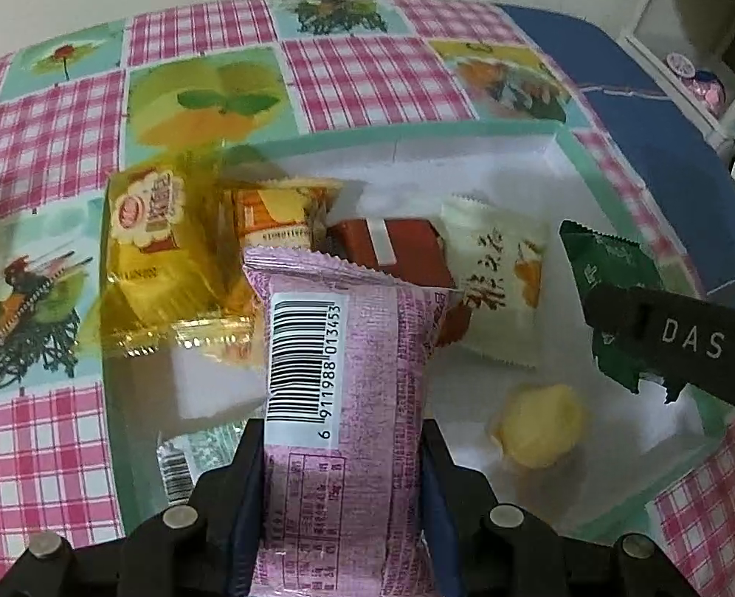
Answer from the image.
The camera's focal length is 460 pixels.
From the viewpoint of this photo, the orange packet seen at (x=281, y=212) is 19.7 centimeters away.
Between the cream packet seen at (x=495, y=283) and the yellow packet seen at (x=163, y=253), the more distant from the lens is the cream packet.
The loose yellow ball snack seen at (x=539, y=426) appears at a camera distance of 17.6 centimeters.
